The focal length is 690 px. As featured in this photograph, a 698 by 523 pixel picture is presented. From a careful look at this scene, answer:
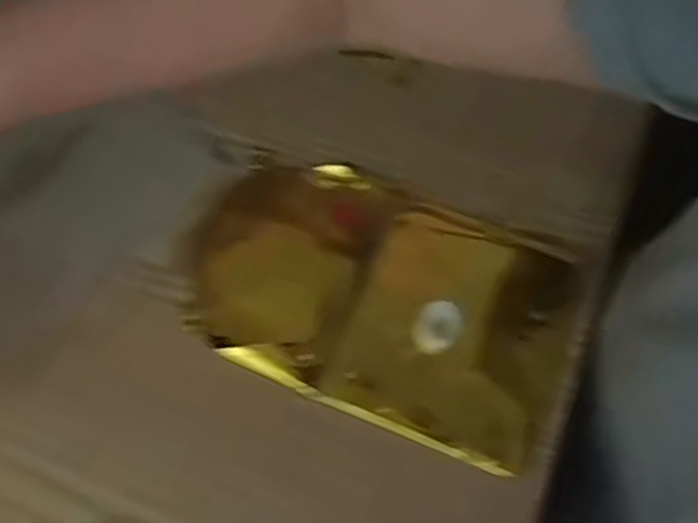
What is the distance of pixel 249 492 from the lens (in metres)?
0.41

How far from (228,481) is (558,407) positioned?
0.658ft

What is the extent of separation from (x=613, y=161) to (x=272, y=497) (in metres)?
0.30

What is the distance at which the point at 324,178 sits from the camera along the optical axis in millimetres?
454

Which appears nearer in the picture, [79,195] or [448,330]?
[448,330]

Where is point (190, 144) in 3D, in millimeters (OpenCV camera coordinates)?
(-107, -79, 468)

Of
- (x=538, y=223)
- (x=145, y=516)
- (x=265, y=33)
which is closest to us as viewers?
(x=265, y=33)

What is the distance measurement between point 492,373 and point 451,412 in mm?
34

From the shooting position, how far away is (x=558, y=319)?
0.43 metres

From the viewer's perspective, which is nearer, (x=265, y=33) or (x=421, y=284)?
(x=265, y=33)

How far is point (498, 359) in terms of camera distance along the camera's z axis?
1.363 feet

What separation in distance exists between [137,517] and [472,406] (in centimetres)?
20.6

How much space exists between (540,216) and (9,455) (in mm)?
359

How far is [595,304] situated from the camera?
0.43 metres

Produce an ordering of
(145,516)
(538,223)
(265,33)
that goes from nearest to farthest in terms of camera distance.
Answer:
(265,33) < (145,516) < (538,223)

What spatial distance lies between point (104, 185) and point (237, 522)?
0.24 meters

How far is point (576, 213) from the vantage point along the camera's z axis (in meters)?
0.45

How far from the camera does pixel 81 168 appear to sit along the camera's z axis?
0.47 meters

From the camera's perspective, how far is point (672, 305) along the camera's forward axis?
0.30 meters

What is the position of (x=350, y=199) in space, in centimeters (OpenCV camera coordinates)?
(0.1, -4.0, 44.8)

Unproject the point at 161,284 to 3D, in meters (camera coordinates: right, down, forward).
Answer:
(-0.119, 0.015, 0.439)

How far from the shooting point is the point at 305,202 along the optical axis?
44.9 centimetres
